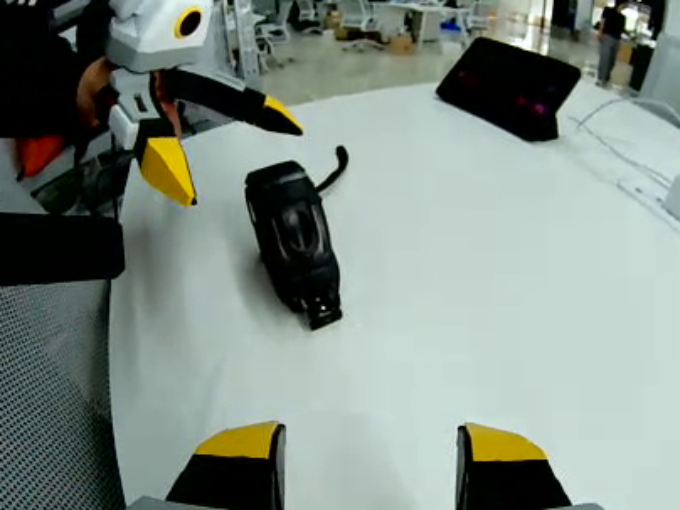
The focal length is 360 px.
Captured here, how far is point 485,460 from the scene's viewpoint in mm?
76

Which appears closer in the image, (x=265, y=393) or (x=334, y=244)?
(x=265, y=393)

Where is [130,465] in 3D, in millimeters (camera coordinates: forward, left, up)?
(167, 134, -131)

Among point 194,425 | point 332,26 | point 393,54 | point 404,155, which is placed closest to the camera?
point 194,425

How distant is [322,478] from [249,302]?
140 mm

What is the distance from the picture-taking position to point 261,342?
0.766 feet

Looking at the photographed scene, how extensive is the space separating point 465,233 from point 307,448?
0.693 ft

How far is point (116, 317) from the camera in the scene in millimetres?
259

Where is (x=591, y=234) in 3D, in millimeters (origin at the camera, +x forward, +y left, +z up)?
(272, -233, 18)

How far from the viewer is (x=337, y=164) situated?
40.4 cm

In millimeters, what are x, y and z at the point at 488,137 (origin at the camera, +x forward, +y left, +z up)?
(423, -194, 156)

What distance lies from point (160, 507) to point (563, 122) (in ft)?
2.089

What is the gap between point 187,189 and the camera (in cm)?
19.3

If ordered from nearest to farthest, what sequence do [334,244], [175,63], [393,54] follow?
[175,63], [334,244], [393,54]

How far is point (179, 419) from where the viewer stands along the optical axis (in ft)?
0.630

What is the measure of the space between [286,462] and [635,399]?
222 mm

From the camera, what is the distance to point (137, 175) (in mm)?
461

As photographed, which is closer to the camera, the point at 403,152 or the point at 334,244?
the point at 334,244

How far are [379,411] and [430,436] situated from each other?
32mm

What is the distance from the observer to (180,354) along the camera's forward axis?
0.229 meters

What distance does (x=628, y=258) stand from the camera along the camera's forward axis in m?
0.246

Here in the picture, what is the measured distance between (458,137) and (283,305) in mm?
321

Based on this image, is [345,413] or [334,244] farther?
[334,244]
